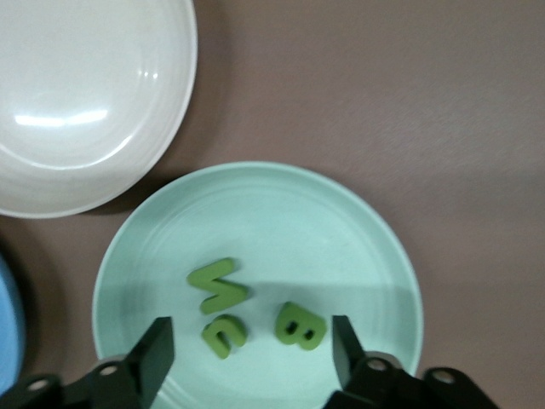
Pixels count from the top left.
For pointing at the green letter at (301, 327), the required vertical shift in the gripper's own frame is down.
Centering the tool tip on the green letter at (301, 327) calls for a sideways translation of 3cm right.
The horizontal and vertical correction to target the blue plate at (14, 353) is 16cm left and 4cm down.
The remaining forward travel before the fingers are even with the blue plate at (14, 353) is 4cm.
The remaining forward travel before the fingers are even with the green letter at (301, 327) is 4cm.
